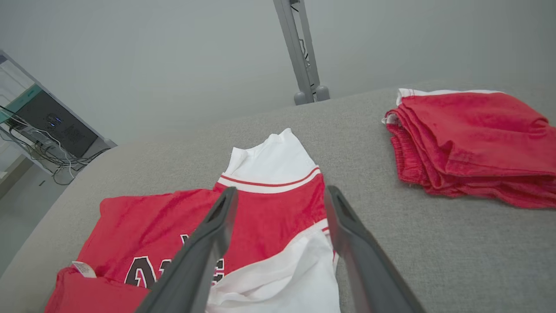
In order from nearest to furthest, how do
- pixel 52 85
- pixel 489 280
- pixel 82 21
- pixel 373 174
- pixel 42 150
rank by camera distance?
pixel 489 280 < pixel 373 174 < pixel 82 21 < pixel 52 85 < pixel 42 150

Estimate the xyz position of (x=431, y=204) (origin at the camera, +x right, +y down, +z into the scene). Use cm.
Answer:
(16.0, 5.1, 21.9)

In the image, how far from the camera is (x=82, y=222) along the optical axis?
1.367 feet

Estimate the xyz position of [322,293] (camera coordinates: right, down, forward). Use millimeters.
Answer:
(40, 122, 187)

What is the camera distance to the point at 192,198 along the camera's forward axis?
1.048 feet

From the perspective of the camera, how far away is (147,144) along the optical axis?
54.8cm

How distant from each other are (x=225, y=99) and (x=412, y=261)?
2.328ft

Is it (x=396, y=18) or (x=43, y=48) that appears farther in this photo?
(x=43, y=48)

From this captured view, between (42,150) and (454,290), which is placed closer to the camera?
(454,290)

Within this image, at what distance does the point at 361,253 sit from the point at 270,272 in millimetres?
148

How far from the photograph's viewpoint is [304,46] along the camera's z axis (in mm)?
599

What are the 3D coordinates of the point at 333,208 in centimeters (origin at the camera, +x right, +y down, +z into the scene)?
(2.4, 2.2, 9.1)

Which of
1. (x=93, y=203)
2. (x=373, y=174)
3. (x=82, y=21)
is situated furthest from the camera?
(x=82, y=21)

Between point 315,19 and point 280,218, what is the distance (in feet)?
1.71

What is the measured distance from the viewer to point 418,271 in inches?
7.42

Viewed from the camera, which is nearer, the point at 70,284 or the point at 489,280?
the point at 489,280

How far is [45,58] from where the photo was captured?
689 mm

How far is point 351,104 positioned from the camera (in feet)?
1.23

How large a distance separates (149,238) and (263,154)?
0.667 ft

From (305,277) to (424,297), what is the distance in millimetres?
101

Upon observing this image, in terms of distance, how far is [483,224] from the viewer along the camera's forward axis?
19.2 centimetres

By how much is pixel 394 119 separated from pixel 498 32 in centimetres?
50.9

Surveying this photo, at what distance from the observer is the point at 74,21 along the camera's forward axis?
0.59 meters
